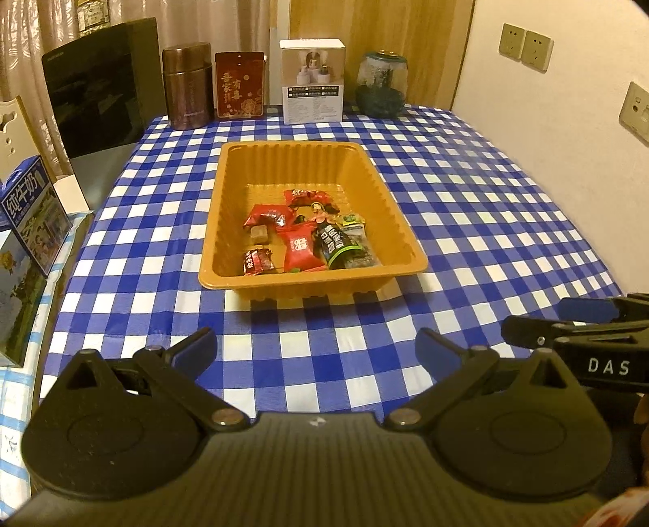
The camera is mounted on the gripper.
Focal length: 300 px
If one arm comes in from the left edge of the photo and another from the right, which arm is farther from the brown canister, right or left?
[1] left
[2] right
2
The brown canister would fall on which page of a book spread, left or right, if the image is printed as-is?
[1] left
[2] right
1
